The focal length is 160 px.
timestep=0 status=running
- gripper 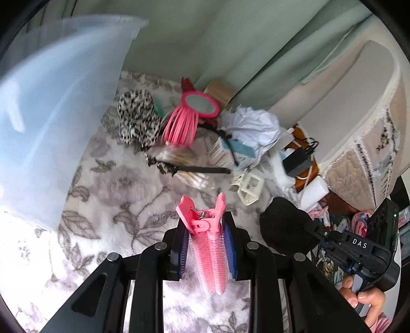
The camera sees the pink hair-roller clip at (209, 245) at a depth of 11.0 cm.
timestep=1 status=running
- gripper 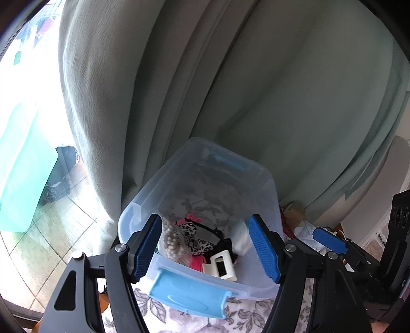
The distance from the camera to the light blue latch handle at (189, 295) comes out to 14.2 cm.
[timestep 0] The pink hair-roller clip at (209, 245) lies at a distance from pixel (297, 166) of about 28.8 cm.
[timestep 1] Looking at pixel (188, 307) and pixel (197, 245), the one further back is pixel (197, 245).
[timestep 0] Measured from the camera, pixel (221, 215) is 10.9 cm away.
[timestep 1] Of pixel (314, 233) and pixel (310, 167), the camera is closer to pixel (314, 233).
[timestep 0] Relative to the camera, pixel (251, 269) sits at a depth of 6.6 cm.
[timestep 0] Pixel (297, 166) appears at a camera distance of 30.4 cm.
